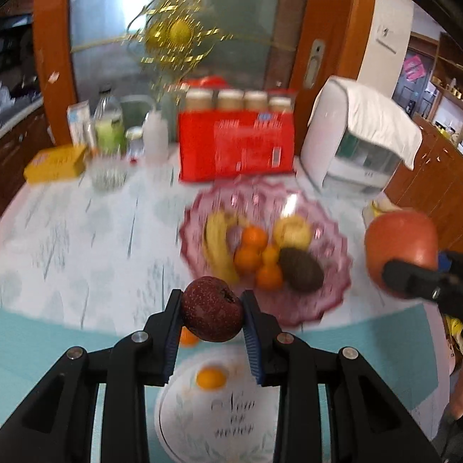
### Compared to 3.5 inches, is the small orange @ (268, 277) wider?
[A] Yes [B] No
[B] No

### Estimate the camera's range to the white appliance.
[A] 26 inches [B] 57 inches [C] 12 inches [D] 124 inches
[C] 12 inches

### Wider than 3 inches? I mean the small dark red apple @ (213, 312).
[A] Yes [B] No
[B] No

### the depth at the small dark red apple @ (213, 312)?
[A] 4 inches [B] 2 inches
[A] 4 inches

